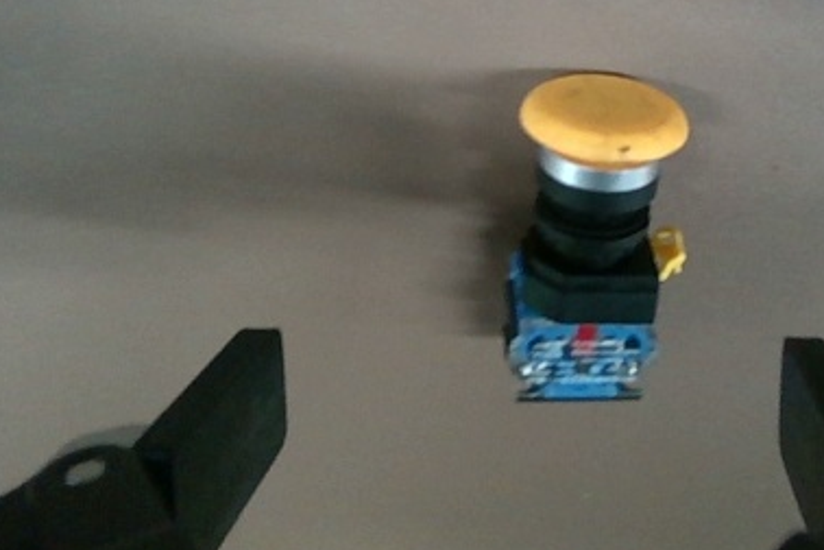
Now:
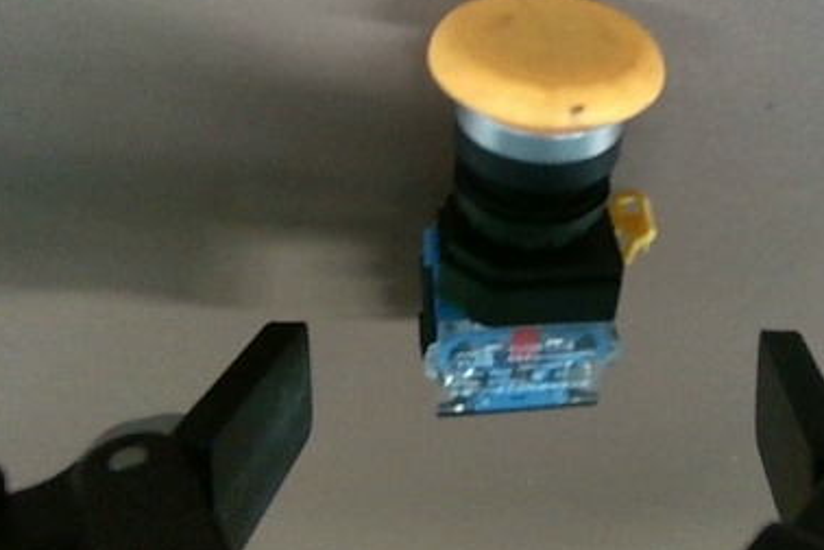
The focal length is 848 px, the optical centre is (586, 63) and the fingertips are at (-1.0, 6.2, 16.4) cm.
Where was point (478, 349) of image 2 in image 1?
[550, 342]
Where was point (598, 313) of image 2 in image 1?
[641, 316]
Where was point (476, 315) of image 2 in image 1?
[549, 314]
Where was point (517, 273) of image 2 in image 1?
[580, 279]
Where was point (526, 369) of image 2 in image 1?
[586, 363]
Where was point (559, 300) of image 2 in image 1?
[611, 303]
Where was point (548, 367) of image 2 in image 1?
[603, 362]
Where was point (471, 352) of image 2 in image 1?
[545, 344]
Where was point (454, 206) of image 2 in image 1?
[534, 231]
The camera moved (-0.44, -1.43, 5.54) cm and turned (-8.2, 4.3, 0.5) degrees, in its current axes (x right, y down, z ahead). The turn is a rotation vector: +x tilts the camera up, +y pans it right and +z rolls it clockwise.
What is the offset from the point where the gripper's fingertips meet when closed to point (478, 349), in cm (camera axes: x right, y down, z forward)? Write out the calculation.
Same point in image 1: (550, 342)
Lens distortion: small
Corrected for the turn = (550, 342) rotated by (8.2, -4.3, -0.5) degrees = (490, 214)
Parallax in y = 214 - 349 = -135 px
Pixels from centre = 214 - 63 = 151 px
Depth = (focal length × move down - pixels from centre × move ahead) / parallax = (848 × (-1.43) - 151 × 5.54) / (-135) = (-1212.64 - 836.54) / (-135) = -2049.18 / (-135) = 15.2 cm
Right of the camera = (x - centre x) × depth / focal length = (478 - 586) × 15.2 / 848 = -1.9 cm
Down from the camera = (y - centre y) × depth / focal length = (349 - 63) × 15.2 / 848 = 5.1 cm
Offset = (right, down, depth) - fingertips = (-1.9, 5.1, 15.2) - (-1.0, 6.2, 16.4) = (-0.9, -1.1, -1.2) cm
Between the fingers? maybe
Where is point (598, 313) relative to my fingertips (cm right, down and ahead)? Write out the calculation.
Same point in image 1: (641, 316)
Lens distortion: small
Corrected for the turn = (641, 316) rotated by (8.2, -4.3, -0.5) degrees = (578, 188)
Parallax in y = 188 - 313 = -125 px
Pixels from centre = 188 - 63 = 125 px
Depth = (focal length × move down - pixels from centre × move ahead) / parallax = (848 × (-1.43) - 125 × 5.54) / (-125) = (-1212.64 - 692.5) / (-125) = -1905.14 / (-125) = 15.2 cm
Right of the camera = (x - centre x) × depth / focal length = (598 - 586) × 15.2 / 848 = 0.2 cm
Down from the camera = (y - centre y) × depth / focal length = (313 - 63) × 15.2 / 848 = 4.5 cm
Offset = (right, down, depth) - fingertips = (0.2, 4.5, 15.2) - (-1.0, 6.2, 16.4) = (1.2, -1.7, -1.2) cm
Between the fingers? no
